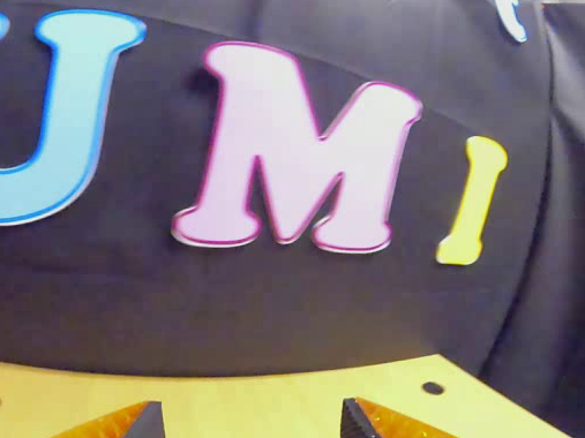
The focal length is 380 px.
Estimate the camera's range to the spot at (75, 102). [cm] Roughly 35.8 centimeters.
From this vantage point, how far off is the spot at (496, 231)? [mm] The depth is 739 millimeters.
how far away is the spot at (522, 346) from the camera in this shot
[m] That's 0.841 meters.
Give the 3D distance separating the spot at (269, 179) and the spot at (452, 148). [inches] That's roughly 14.2 inches.
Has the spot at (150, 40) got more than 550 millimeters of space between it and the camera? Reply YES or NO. NO
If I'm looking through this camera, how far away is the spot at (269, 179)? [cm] Somewhere near 49.1 centimeters.
